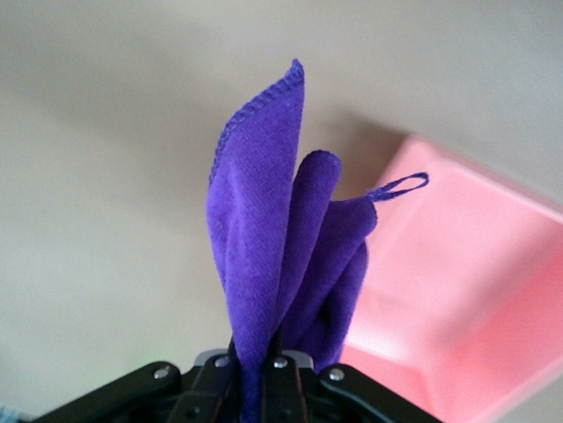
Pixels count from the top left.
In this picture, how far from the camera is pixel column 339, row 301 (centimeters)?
Approx. 16.9 centimetres

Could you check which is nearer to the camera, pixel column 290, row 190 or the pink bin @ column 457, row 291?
Pixel column 290, row 190

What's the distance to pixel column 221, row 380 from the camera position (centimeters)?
Approx. 10.8 centimetres

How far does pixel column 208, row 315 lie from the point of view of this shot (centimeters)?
Approx. 49.6 centimetres

